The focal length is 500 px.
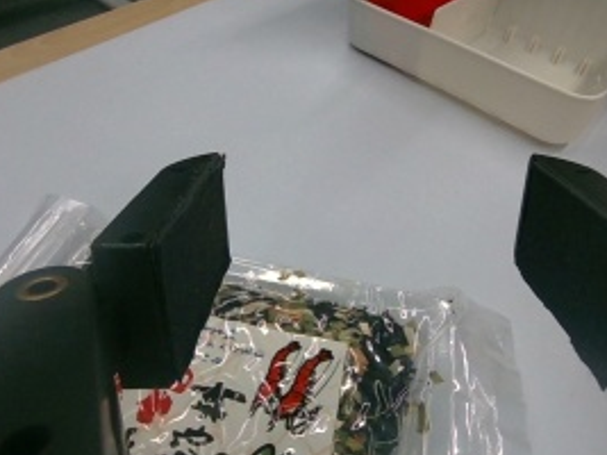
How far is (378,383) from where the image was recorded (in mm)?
225

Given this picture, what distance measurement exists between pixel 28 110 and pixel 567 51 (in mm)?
440

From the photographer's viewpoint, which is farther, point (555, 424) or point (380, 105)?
point (380, 105)

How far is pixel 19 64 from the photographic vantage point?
400mm

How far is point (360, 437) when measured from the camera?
208 millimetres

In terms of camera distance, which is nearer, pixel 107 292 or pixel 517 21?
pixel 107 292

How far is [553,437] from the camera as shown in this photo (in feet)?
0.73

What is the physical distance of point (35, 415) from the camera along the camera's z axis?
0.05 meters

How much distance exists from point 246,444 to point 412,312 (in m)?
0.10

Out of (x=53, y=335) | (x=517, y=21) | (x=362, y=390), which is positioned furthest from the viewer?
(x=517, y=21)

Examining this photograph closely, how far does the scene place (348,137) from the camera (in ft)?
1.16

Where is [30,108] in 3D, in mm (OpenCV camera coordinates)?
(-189, -84, 357)

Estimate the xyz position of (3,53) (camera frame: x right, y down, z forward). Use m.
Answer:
(-0.251, -0.147, 0.429)

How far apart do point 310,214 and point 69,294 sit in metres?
0.23

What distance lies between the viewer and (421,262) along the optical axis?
284mm

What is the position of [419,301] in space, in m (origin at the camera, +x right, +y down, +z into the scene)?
(0.062, 0.039, 0.260)

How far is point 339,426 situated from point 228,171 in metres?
0.18

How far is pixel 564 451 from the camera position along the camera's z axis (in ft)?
0.72

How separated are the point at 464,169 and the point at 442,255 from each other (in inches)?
3.27

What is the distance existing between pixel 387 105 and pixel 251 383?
0.811ft

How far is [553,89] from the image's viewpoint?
0.32 m

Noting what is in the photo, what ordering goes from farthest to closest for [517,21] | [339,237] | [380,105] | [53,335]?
[517,21] > [380,105] > [339,237] > [53,335]

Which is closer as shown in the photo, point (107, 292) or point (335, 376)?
point (107, 292)
